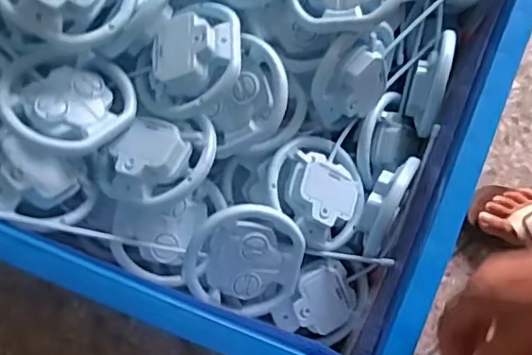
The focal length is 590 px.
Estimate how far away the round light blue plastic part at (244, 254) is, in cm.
52.5
